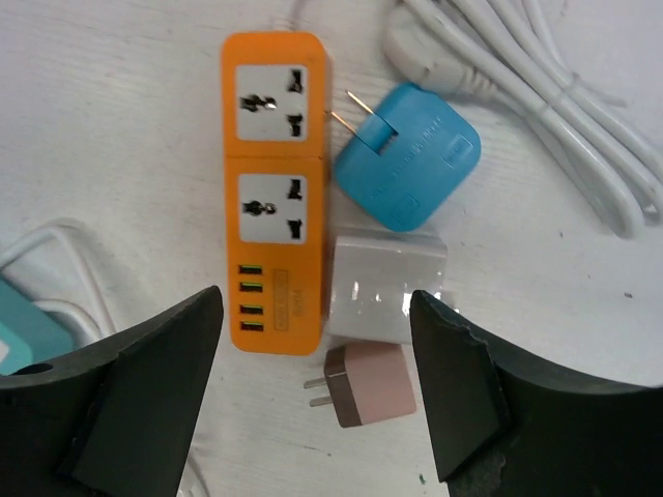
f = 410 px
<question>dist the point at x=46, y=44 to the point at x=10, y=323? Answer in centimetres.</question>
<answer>15.6</answer>
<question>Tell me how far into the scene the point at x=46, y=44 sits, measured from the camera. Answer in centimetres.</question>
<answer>22.3</answer>
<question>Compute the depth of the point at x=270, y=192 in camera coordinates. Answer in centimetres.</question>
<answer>19.8</answer>
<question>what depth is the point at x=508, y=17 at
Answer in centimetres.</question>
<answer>16.3</answer>
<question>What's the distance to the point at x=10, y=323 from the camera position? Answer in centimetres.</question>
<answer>22.1</answer>
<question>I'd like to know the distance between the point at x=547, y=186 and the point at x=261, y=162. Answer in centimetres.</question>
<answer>14.9</answer>
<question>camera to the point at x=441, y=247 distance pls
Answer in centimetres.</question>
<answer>20.7</answer>
